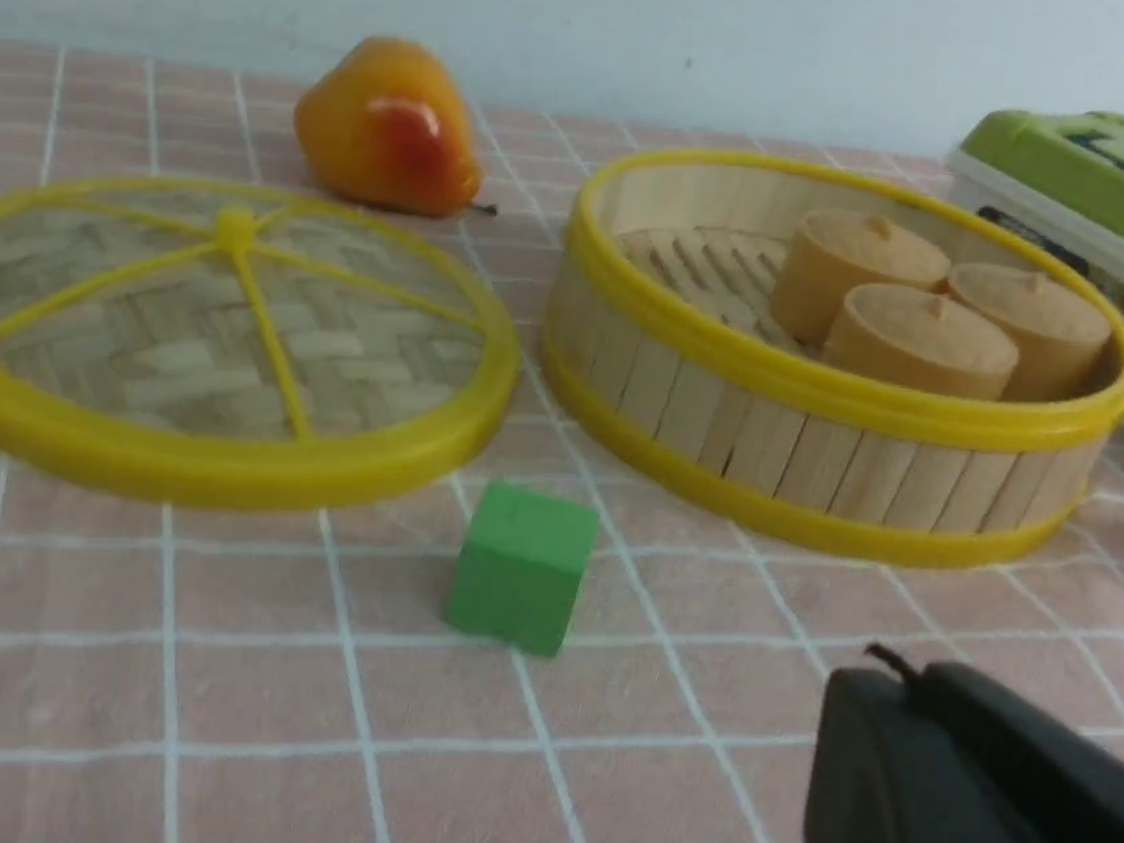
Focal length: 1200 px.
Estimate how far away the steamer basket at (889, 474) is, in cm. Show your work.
Real size ≈ 19.7 cm
Opposite edges: (560, 272), (1101, 447)
Size in pixels = √((1101 - 560)² + (447 - 272)²) = 569 px
Distance from the camera = focal length × real size / size in pixels = 1200 × 19.7 / 569 = 41.5 cm
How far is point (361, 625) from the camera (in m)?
0.336
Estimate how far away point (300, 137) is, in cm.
57.6
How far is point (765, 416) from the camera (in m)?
0.398
